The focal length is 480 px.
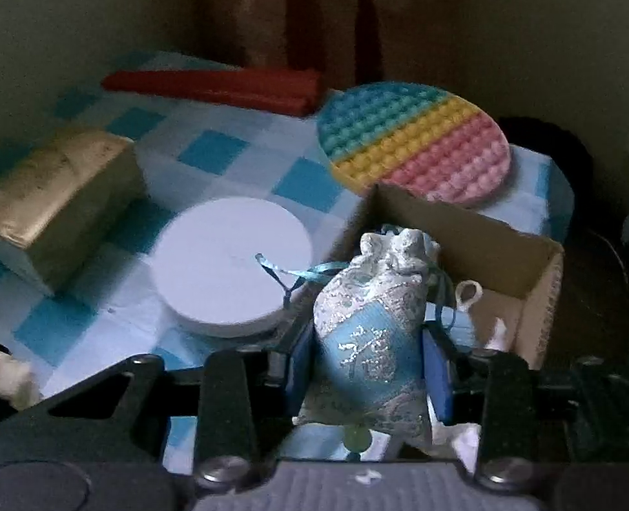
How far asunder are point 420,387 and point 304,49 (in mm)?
621

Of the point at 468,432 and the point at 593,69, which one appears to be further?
the point at 593,69

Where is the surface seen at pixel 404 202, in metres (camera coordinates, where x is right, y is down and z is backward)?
(0.059, -0.034, -0.311)

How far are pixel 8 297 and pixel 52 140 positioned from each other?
0.442 ft

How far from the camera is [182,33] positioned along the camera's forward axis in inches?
26.47

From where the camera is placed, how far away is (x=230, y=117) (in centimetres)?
48.6

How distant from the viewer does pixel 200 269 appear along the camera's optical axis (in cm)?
26.8

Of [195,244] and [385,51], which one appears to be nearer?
[195,244]

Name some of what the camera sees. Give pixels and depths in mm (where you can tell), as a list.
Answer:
- cardboard box (540, 286)
- pale blue brocade drawstring pouch (376, 344): 141 mm

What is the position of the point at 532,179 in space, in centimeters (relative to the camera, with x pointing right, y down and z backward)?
(21.2, -7.3, -43.3)

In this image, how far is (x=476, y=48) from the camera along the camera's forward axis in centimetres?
100.9

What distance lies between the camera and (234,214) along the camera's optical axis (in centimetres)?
29.5

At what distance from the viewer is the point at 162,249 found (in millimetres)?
278

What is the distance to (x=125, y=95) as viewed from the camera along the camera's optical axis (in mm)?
516

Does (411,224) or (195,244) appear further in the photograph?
(411,224)

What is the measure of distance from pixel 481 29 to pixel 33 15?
3.045 ft

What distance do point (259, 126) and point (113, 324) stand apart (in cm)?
25.1

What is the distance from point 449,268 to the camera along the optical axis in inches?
13.23
